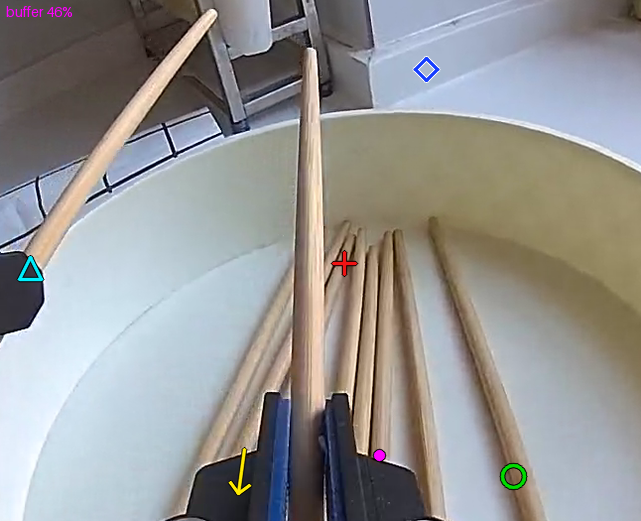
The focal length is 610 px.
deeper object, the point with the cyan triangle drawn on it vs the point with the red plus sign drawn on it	the point with the red plus sign drawn on it
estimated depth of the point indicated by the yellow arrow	89 millimeters
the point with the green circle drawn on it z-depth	185 millimeters
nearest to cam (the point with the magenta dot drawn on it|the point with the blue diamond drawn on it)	the point with the magenta dot drawn on it
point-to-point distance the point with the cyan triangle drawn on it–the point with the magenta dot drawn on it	127 millimeters
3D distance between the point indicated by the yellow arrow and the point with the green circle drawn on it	128 millimeters
